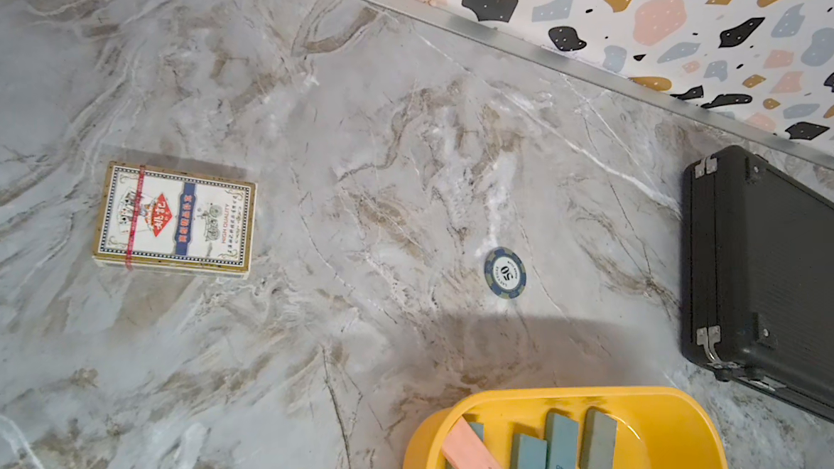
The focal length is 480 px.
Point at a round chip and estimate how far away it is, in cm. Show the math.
Location: (505, 272)
Edge pixels: (493, 249), (516, 296)
Size in the image = √((516 − 493)² + (296 − 249)²) = 52 px
True size ≈ 4.1 cm
Distance from the camera = focal length × true size ÷ size in the image = 480 × 4.1 ÷ 52 = 37.8 cm
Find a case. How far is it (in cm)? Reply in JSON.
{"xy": [803, 316], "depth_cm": 43.5}
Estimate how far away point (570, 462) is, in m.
0.360
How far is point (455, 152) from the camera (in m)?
0.417
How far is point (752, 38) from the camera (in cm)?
50.4
